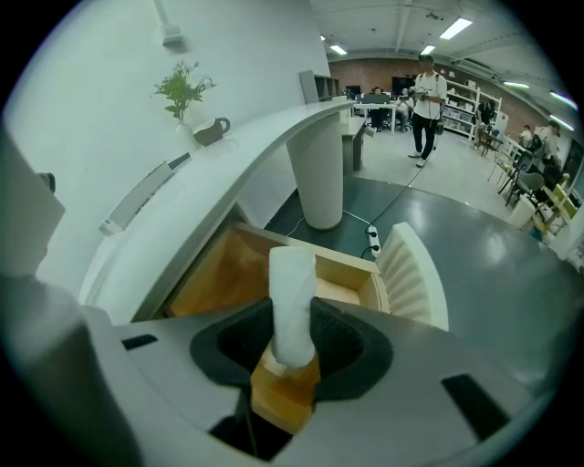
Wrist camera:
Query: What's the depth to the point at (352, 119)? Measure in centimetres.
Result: 150.3 cm.
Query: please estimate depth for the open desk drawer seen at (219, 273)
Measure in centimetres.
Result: Approximately 26.8 cm.
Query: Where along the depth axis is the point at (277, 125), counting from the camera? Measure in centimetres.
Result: Close to 24.1 cm.
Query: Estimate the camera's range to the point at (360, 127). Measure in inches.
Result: It's roughly 47.9 in from the lens.
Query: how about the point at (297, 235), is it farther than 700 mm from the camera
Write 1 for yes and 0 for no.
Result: 1
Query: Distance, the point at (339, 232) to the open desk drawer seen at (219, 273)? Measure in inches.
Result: It comes to 34.3 in.
